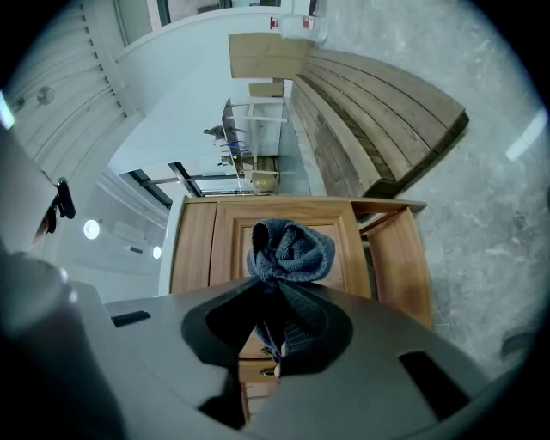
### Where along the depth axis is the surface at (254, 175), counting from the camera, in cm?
223.8cm

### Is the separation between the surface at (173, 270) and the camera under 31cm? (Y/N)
Y

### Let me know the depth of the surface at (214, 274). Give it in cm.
19.7cm

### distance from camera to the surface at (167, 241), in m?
0.207m

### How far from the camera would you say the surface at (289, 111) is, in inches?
47.6in

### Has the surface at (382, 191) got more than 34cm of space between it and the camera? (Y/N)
Y

